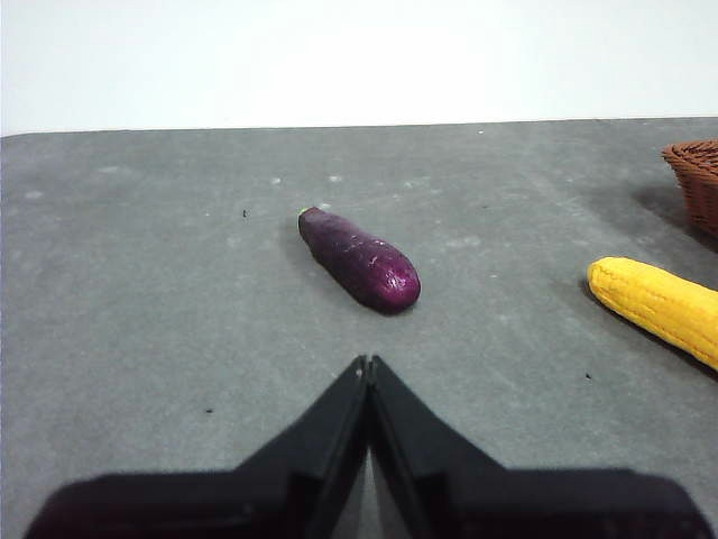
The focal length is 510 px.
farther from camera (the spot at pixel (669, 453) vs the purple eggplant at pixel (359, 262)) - the purple eggplant at pixel (359, 262)
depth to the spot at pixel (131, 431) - 26.1cm
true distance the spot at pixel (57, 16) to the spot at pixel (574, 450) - 71.0cm
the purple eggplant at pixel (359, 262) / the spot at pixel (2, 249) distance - 29.6cm
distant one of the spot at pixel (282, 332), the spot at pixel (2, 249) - the spot at pixel (2, 249)
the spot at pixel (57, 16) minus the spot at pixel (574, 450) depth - 35.1cm
